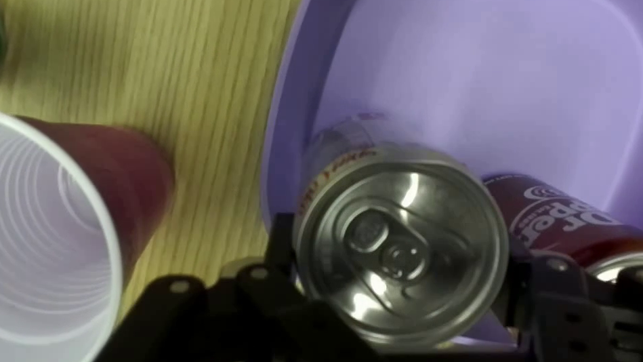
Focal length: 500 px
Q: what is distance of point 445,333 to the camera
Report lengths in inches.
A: 5.3 in
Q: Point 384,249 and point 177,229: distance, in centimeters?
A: 15.5 cm
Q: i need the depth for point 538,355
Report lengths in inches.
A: 3.5 in
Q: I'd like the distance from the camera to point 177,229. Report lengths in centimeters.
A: 25.8 cm
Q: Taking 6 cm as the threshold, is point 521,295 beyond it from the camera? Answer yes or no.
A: Yes
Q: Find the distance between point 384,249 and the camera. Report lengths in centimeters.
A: 13.4 cm
